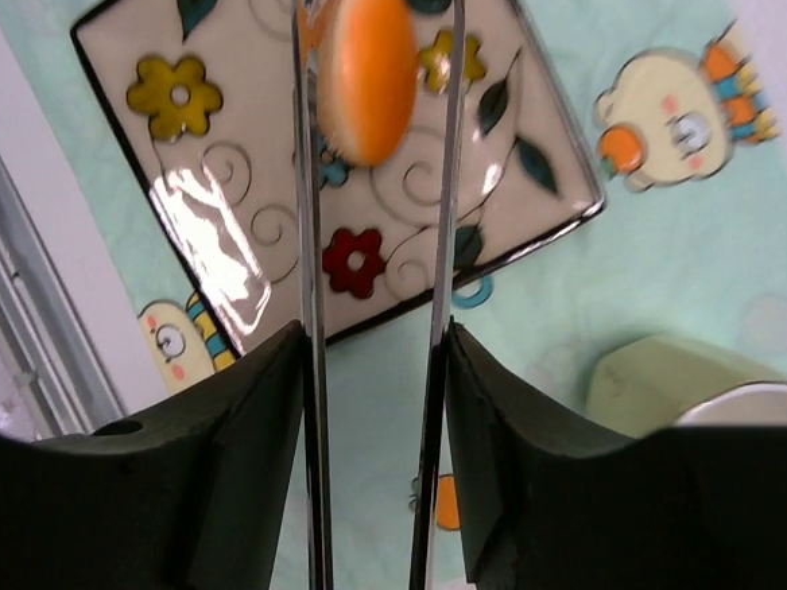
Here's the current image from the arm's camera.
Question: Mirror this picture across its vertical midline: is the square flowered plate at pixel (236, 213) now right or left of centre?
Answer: right

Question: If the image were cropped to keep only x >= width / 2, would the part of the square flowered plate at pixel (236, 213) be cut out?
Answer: yes

